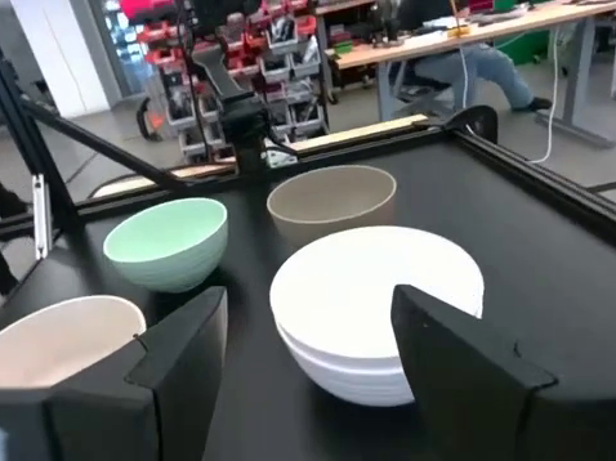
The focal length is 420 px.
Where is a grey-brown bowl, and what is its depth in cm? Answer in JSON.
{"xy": [336, 198], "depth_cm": 55.8}
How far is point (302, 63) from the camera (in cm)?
217.0
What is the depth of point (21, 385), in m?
0.403
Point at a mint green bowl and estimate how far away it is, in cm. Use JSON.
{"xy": [179, 253], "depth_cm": 44.4}
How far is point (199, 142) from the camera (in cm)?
231.9
